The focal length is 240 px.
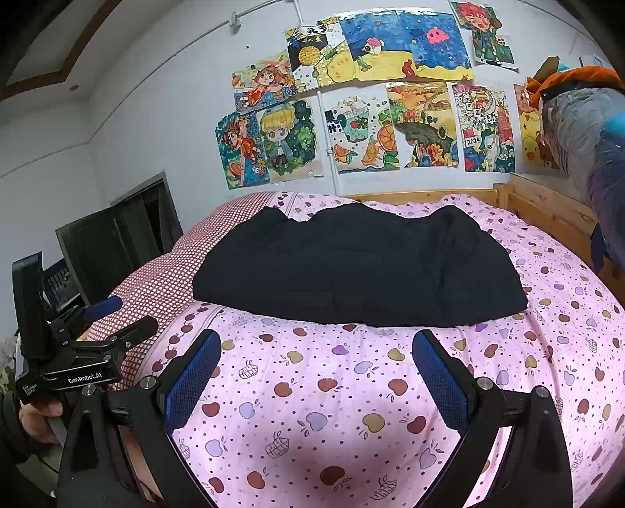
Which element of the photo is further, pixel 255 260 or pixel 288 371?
pixel 255 260

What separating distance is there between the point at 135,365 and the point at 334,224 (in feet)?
1.234

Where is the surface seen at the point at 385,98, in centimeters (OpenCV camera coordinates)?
(27.6, -64.1, 74.3)

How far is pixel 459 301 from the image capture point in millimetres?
255

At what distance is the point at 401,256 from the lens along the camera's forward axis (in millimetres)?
308

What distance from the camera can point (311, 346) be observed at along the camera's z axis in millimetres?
273

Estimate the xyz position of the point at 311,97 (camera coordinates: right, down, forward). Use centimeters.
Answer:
(-1.2, -68.1, 81.5)

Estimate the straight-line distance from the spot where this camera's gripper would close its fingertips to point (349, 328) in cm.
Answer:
18.4

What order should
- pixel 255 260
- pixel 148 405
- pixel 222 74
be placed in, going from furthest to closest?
pixel 222 74
pixel 255 260
pixel 148 405

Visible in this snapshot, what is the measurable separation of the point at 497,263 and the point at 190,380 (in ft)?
1.137

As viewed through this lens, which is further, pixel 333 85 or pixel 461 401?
pixel 333 85

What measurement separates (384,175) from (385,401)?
2.904ft

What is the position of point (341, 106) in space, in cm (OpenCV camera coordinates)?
(11.1, -62.6, 80.6)

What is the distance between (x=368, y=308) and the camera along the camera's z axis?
29.1cm

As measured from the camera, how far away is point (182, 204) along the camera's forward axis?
1.248 meters

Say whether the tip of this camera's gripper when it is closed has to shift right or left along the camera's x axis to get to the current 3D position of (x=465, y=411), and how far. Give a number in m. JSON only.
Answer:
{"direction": "right", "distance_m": 0.049}

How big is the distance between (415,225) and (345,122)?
0.662 metres

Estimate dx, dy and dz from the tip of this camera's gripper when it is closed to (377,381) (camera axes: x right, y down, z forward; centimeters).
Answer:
(6.0, 7.7, 7.6)

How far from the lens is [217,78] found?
2.782 ft

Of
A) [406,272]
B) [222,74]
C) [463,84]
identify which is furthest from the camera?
[222,74]

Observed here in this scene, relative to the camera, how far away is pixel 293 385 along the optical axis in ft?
0.706

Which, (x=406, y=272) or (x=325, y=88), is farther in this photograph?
(x=325, y=88)

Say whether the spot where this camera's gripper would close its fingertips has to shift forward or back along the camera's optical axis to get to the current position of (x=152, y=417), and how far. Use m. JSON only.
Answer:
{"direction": "back", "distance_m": 0.081}

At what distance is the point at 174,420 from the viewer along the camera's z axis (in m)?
0.058

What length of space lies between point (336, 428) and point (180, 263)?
1.429 feet

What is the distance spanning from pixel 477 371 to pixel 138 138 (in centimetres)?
187.2

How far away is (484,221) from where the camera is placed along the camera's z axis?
0.489m
